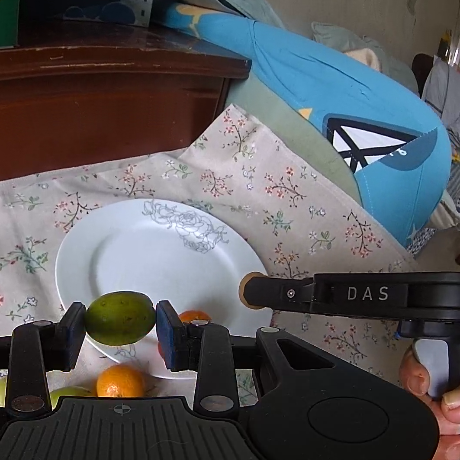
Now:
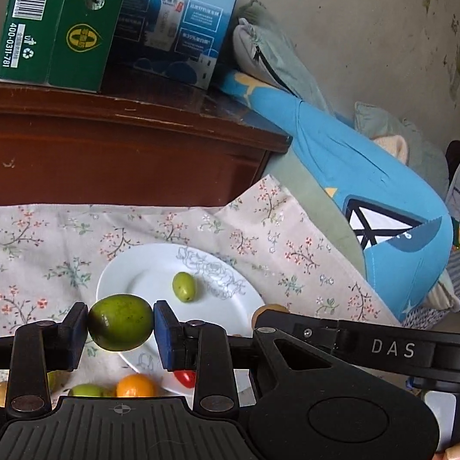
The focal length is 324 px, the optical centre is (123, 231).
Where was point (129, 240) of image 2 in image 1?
[85, 205]
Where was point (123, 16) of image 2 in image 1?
out of view
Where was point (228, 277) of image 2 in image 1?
[205, 226]
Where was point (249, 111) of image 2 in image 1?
[198, 41]
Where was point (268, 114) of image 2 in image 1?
[219, 41]
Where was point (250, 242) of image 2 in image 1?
[224, 182]
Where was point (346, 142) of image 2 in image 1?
[314, 56]
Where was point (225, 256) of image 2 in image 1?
[198, 202]
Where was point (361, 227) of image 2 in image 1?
[347, 148]
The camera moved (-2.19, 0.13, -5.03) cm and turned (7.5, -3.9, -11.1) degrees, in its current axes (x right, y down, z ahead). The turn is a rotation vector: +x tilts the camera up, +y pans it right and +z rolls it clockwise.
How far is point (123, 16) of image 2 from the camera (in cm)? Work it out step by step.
Match in image 1: out of view, so can't triangulate
Estimated depth ≈ 50.1 cm
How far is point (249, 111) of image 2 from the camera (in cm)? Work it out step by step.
Match in image 1: (198, 41)
Lens distortion: too large to triangulate
Estimated depth ≈ 48.9 cm
